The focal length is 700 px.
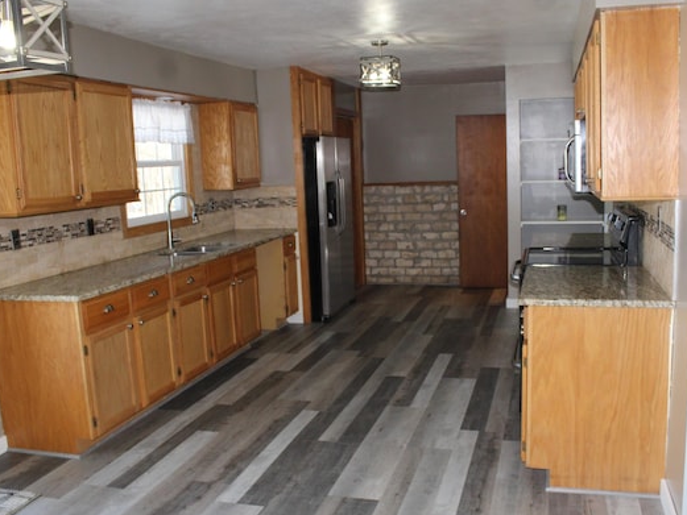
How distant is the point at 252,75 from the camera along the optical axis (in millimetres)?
6483

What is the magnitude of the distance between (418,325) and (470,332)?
535 mm

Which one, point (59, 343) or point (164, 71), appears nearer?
point (59, 343)

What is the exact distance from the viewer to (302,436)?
13.0 ft

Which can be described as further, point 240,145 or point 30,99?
point 240,145

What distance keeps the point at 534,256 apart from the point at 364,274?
436 cm

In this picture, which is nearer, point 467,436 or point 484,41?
point 467,436

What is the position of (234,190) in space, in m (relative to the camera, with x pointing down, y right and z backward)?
(-0.62, -1.00, -6.48)

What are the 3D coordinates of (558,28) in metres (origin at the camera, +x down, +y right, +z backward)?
(-1.60, 1.50, -4.85)

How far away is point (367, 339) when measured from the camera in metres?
6.06

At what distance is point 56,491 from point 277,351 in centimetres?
255

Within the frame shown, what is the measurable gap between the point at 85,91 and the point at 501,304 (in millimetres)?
4592

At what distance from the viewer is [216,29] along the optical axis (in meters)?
4.52

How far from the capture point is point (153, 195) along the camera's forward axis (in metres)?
5.64

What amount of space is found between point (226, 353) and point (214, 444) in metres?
1.50

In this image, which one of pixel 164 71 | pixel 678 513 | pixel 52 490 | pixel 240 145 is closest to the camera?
pixel 678 513

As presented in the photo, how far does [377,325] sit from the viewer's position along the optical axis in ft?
21.4

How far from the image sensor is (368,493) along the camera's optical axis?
3252 mm

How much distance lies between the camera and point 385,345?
5833 millimetres

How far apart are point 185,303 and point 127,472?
1.38 m

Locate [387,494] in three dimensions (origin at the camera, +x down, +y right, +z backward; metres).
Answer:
(1.09, 0.20, -3.23)

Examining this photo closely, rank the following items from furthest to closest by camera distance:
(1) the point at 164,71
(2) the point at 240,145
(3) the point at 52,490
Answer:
1. (2) the point at 240,145
2. (1) the point at 164,71
3. (3) the point at 52,490

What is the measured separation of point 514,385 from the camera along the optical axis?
4.64m
